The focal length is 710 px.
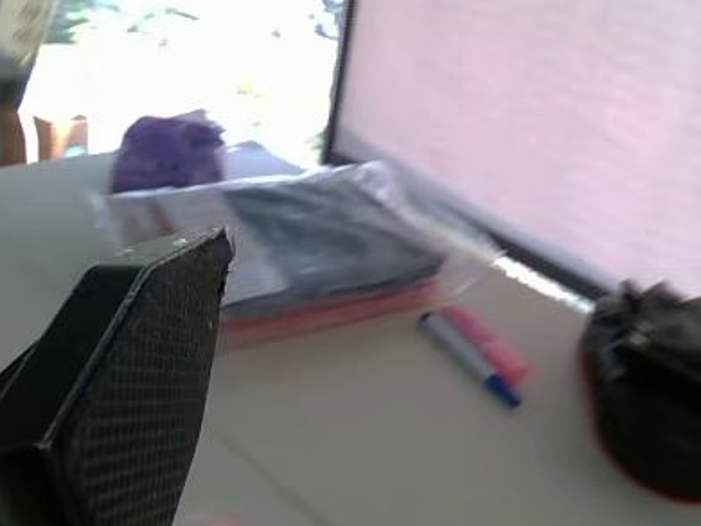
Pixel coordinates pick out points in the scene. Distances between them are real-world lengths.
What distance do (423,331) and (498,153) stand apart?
363mm

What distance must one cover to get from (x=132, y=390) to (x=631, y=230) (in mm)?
847

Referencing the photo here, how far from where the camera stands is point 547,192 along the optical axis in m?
0.893

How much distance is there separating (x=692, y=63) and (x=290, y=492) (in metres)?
0.600

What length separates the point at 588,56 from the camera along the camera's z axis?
797 millimetres

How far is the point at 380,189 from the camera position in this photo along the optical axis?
697 mm

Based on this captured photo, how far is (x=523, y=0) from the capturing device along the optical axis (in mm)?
832

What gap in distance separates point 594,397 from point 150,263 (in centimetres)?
51.9

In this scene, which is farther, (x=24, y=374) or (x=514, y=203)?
(x=514, y=203)

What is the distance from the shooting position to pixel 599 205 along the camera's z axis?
0.850m

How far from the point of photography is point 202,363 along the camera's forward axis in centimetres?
9.3

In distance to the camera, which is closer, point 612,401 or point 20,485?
point 20,485

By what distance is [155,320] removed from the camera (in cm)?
7.8

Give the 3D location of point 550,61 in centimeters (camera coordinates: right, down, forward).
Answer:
(24.4, -24.6, 83.1)

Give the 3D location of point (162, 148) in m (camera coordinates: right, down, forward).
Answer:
(-0.192, -0.119, 0.737)

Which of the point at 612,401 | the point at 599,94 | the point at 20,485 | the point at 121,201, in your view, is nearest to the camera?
the point at 20,485

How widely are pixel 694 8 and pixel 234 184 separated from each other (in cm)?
51.0

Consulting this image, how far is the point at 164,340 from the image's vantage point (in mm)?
81

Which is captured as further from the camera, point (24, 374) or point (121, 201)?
point (121, 201)

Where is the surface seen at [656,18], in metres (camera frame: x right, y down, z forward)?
(0.334, -0.267, 0.732)

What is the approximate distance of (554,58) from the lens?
2.710 ft

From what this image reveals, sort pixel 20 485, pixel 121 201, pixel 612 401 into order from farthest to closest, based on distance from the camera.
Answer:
pixel 121 201, pixel 612 401, pixel 20 485

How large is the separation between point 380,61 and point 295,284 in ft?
1.781
